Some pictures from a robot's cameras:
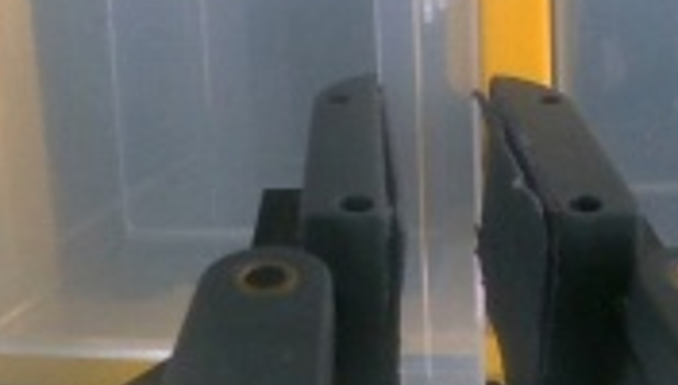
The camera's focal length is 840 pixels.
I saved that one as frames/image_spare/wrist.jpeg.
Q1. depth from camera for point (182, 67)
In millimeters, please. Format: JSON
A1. {"result_mm": 147}

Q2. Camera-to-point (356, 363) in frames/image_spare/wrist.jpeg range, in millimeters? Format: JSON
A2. {"result_mm": 80}

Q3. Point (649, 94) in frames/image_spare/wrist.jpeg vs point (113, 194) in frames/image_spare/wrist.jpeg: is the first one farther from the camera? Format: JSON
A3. {"result": true}

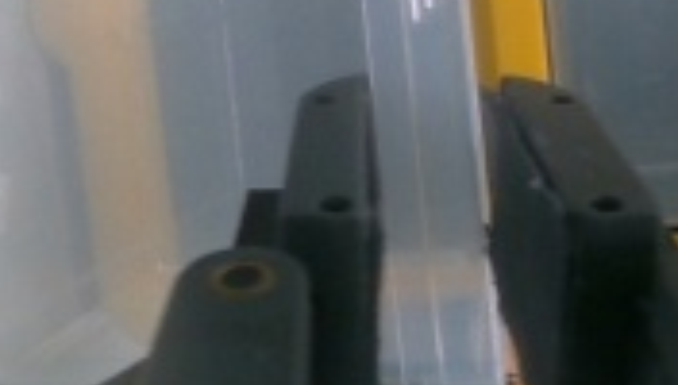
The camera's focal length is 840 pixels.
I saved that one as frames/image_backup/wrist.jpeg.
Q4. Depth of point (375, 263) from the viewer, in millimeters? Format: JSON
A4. {"result_mm": 81}

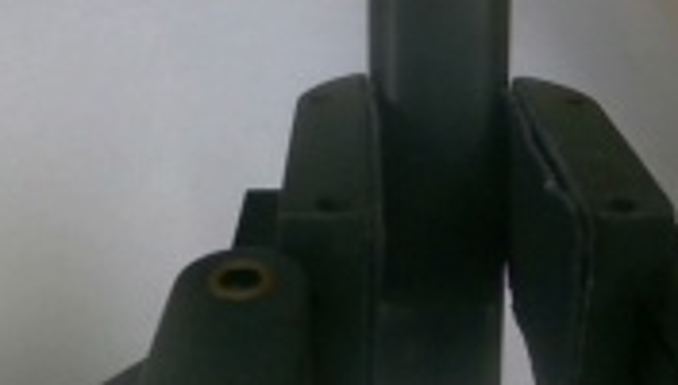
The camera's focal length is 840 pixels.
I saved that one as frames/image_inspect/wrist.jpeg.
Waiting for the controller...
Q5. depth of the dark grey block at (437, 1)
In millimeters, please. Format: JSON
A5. {"result_mm": 88}

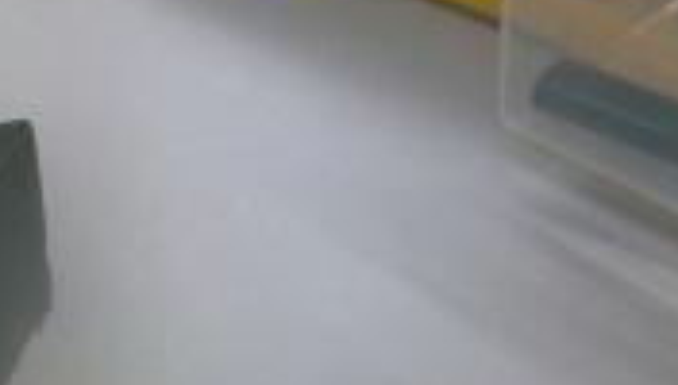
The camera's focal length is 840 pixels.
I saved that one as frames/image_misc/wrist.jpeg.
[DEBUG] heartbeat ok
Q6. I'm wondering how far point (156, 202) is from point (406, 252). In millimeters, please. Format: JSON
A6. {"result_mm": 73}

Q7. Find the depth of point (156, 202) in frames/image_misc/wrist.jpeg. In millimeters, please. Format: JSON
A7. {"result_mm": 240}

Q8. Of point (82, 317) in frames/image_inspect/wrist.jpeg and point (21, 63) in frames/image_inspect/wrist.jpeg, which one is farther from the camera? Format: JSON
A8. {"result": "point (21, 63) in frames/image_inspect/wrist.jpeg"}

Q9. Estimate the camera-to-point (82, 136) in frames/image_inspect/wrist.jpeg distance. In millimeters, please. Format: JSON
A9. {"result_mm": 251}

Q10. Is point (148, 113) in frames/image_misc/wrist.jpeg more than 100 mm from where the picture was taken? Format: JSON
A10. {"result": true}

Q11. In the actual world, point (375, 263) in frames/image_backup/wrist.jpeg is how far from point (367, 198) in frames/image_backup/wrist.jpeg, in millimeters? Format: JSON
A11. {"result_mm": 6}

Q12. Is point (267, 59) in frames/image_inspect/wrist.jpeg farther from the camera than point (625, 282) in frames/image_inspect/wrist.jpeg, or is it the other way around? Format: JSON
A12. {"result": "point (267, 59) in frames/image_inspect/wrist.jpeg"}

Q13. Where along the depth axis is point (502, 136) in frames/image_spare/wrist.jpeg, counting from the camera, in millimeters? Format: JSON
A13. {"result_mm": 89}

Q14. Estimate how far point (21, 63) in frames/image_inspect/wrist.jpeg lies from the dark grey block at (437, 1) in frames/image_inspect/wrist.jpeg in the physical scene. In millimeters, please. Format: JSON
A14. {"result_mm": 210}

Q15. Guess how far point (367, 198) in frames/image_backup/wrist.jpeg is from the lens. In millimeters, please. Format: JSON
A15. {"result_mm": 81}

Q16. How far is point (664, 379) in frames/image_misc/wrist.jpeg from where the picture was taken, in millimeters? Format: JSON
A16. {"result_mm": 182}

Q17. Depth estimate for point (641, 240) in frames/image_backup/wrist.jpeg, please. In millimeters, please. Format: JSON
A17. {"result_mm": 73}

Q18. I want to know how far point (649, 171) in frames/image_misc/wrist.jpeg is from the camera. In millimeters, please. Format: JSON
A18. {"result_mm": 189}

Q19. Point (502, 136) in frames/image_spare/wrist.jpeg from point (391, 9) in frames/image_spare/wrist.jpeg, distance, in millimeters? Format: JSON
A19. {"result_mm": 19}

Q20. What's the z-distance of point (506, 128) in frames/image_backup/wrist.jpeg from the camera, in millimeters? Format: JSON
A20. {"result_mm": 90}

